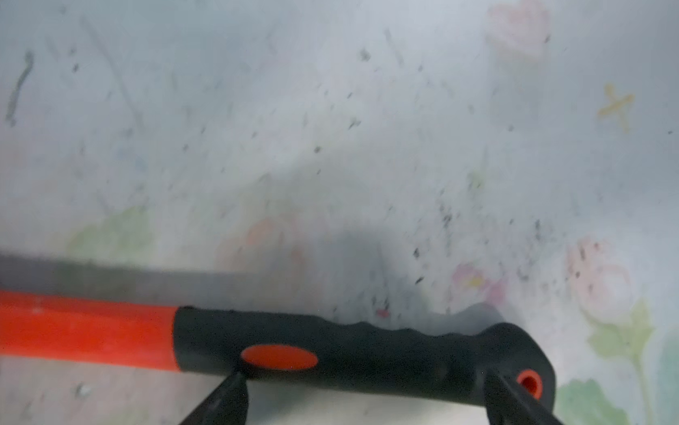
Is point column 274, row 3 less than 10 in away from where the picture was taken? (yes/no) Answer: yes
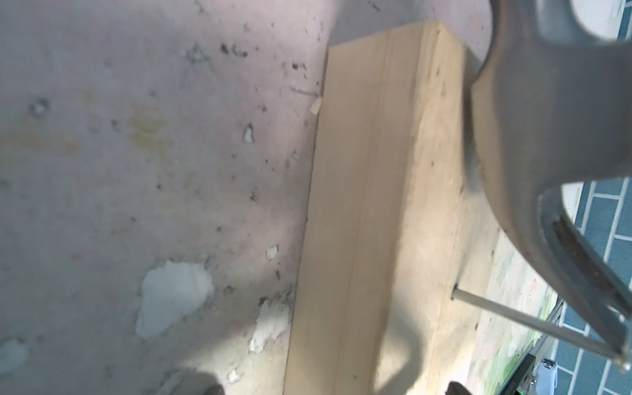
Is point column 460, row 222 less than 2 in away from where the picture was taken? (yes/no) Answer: no
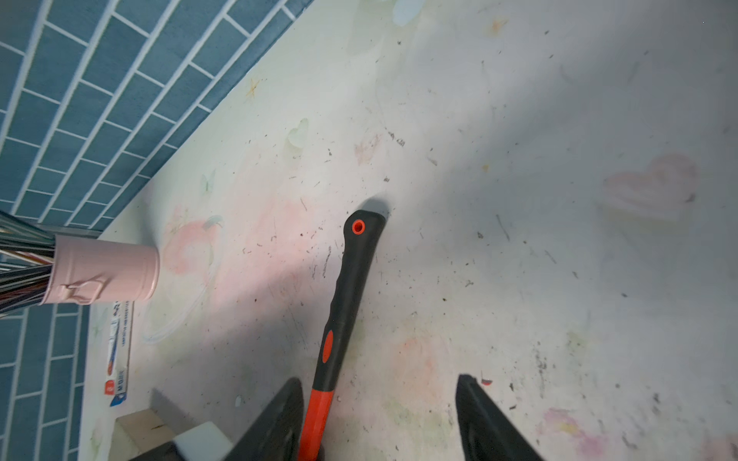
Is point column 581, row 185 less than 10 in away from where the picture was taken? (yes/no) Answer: yes
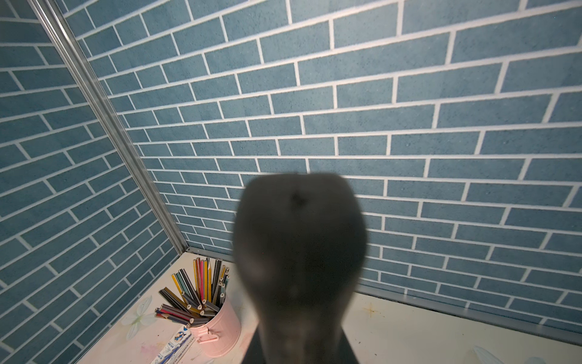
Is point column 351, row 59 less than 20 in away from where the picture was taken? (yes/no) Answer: yes
